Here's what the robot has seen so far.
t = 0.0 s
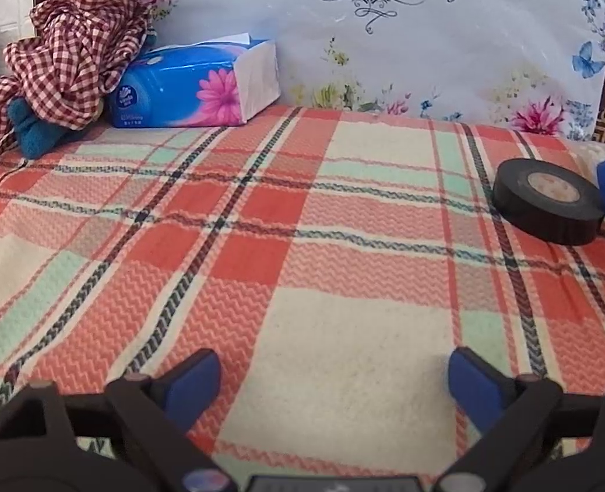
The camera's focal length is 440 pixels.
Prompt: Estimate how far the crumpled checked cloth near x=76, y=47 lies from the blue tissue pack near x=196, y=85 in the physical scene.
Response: That's roughly 10.7 cm.

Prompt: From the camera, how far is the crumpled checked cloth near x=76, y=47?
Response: Somewhere near 28.6 cm.

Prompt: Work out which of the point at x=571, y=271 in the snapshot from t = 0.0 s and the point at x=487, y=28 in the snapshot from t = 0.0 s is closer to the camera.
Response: The nearer one is the point at x=571, y=271 in the snapshot from t = 0.0 s.

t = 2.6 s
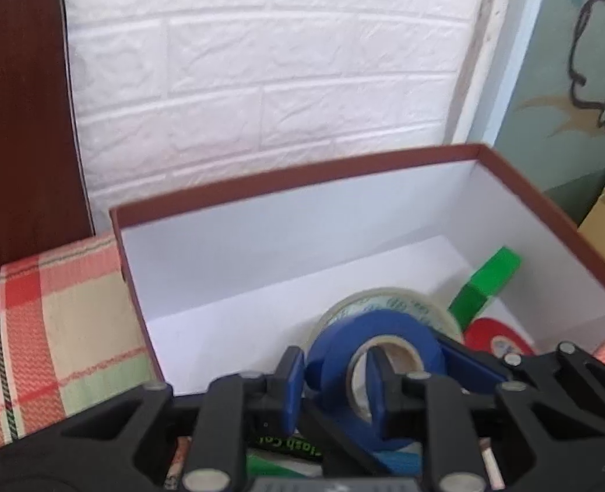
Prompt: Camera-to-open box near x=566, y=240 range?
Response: I'd say 27.9 cm.

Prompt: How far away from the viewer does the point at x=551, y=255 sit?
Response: Its depth is about 29.1 cm.

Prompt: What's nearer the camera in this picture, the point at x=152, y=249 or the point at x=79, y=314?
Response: The point at x=152, y=249, I think.

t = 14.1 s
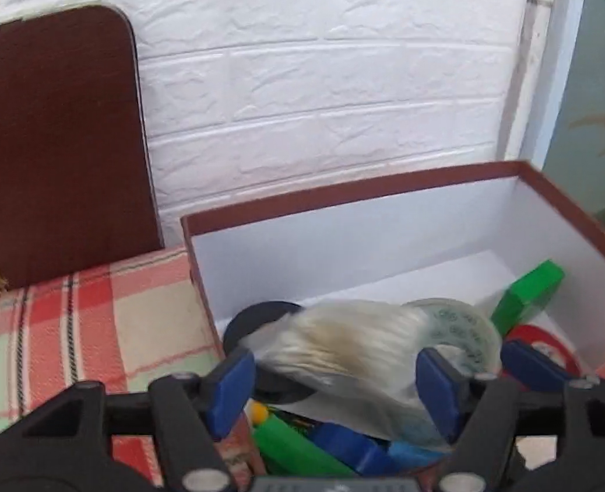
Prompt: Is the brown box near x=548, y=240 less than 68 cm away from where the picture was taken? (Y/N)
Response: Y

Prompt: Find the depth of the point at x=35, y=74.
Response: Looks like 28.1 cm.

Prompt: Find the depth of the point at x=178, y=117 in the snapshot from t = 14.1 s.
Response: Approximately 38.6 cm.

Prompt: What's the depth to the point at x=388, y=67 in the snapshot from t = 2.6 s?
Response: 47.6 cm, roughly.

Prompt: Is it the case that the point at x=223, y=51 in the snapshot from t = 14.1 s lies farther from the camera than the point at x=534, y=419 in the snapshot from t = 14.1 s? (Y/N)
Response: Y

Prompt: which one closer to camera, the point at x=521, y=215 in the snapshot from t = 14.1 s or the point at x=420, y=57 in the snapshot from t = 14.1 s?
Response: The point at x=521, y=215 in the snapshot from t = 14.1 s, I think.

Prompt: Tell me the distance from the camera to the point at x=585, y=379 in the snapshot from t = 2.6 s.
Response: It's about 14.1 cm away.

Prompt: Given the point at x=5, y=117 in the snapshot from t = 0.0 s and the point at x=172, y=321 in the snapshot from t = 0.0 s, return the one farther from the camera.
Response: The point at x=5, y=117 in the snapshot from t = 0.0 s is further away.

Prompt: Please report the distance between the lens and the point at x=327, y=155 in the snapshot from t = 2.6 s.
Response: 51.3 cm or so.

